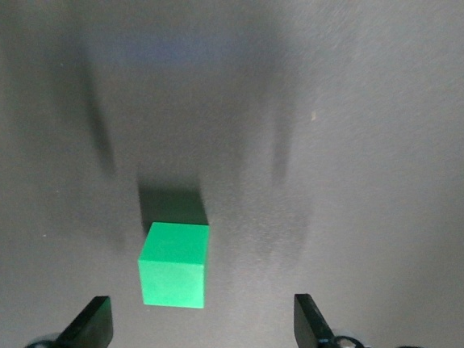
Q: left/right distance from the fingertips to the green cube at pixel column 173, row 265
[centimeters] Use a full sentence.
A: To line the gripper up with the green cube at pixel column 173, row 265, it needs to move 1.6 centimeters left.
